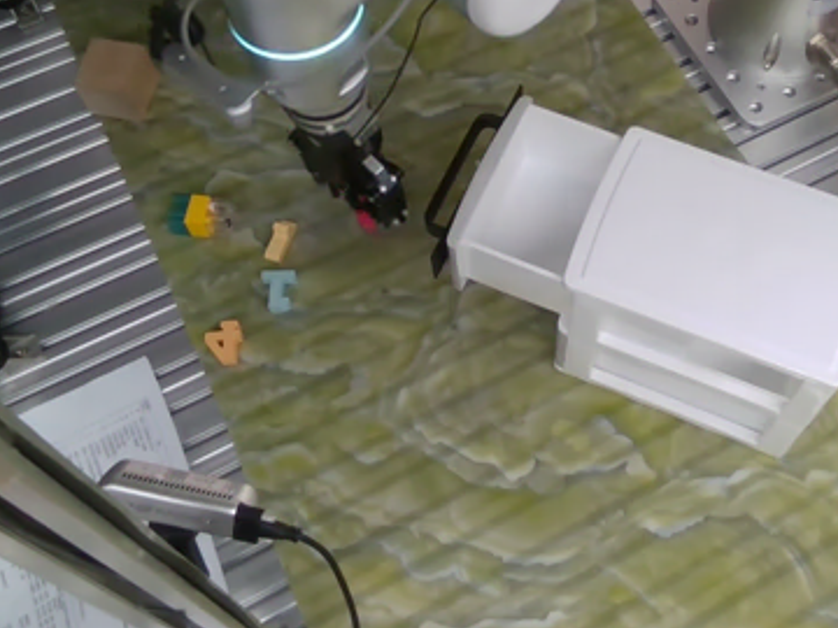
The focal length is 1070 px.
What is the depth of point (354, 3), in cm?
79.0
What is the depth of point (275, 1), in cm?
72.8
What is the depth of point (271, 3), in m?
0.730
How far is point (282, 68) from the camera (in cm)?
79.9
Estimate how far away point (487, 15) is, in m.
0.730
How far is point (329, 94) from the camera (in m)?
0.835
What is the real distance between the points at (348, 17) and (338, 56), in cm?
3.5
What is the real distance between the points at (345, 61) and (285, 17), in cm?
8.0
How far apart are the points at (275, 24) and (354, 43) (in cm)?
7.7
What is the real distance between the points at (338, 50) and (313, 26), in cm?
4.5
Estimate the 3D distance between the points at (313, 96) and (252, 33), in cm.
8.0
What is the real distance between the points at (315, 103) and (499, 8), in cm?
19.6
